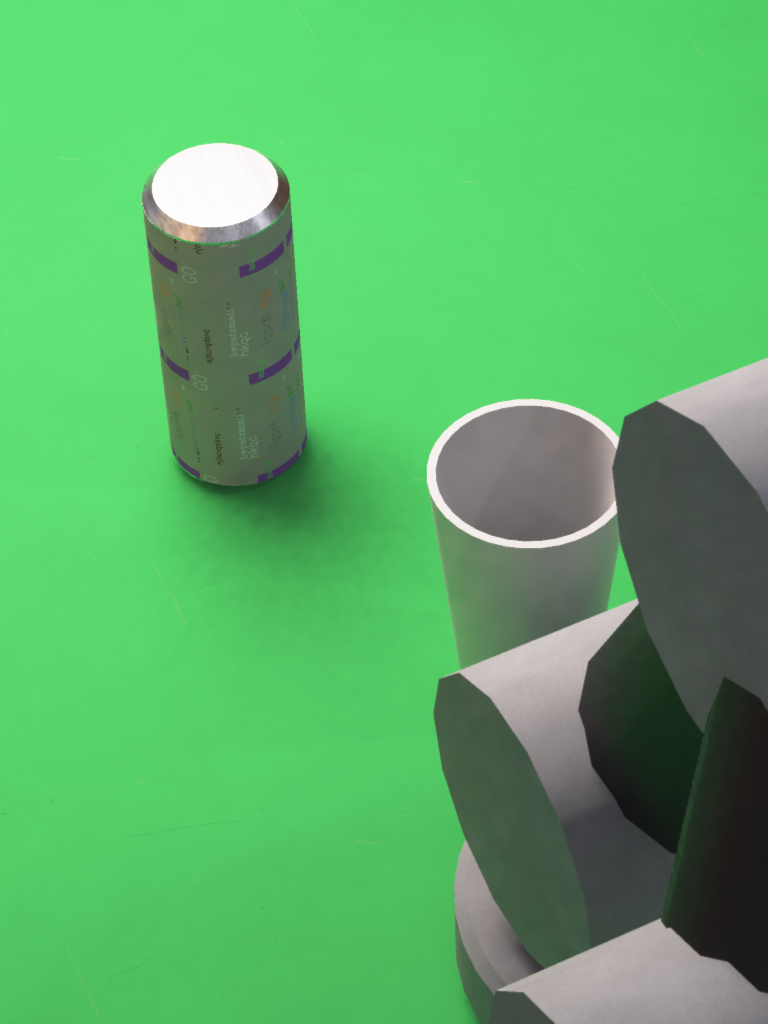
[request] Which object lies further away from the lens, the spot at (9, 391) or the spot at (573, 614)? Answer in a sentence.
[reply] In this photo, of the spot at (9, 391) and the spot at (573, 614), the more distant one is the spot at (9, 391).
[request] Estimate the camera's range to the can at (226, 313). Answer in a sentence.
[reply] From where the picture was taken, the can at (226, 313) is about 1.104 meters away.
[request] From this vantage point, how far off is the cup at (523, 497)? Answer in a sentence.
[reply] From the lens, the cup at (523, 497) is about 1.081 meters away.
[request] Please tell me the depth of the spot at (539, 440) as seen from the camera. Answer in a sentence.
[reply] From the lens, the spot at (539, 440) is about 1.063 meters away.
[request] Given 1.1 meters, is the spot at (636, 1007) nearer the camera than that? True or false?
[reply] True.
